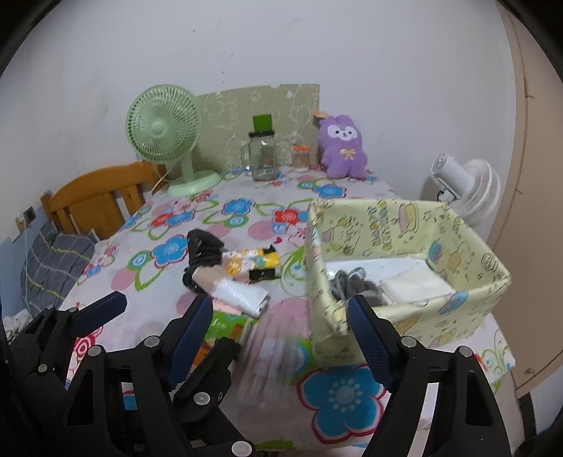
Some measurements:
- Find the distance between the point at [209, 81] and the camera. Measure in mm.
- 529 mm
- Length of the straight line joining the point at [254, 166] and the point at [231, 87]? Measure in mm.
- 294 mm
- Can you measure the point at [389, 165] to the point at [173, 342]? Measure in mm.
- 830 mm
- Estimate the distance that separates the point at [209, 81] and the point at [270, 193]. Measure in mm.
- 445 mm
- which one closer to camera, the point at [254, 166] or the point at [389, 165]?
- the point at [254, 166]
- Quick one: depth of the point at [231, 87]? Measure in mm.
- 548 mm
- What depth would a depth sensor at the camera report for the point at [173, 342]? Measure in mm.
- 73 mm
- I want to know how far the point at [270, 193] is from the camera. Measure in mm.
- 515 mm
